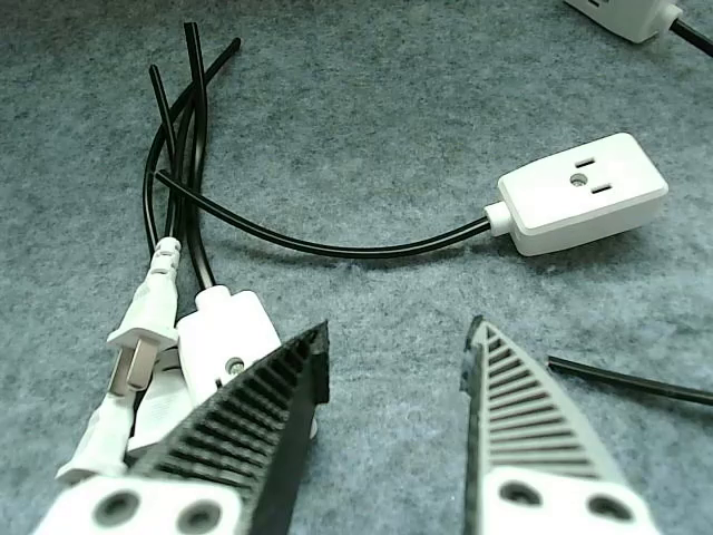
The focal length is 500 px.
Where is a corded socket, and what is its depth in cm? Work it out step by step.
Position in the image: (585, 194)
Edge pixels: (561, 152), (590, 241)
Size in the image = √((590 - 561)² + (241 - 152)²) = 94 px
Real size ≈ 3.2 cm
Distance from the camera = focal length · real size / size in the image = 500 · 3.2 / 94 = 17.0 cm
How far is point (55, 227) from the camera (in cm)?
20.2
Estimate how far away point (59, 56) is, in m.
0.259
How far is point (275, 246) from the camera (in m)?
0.190
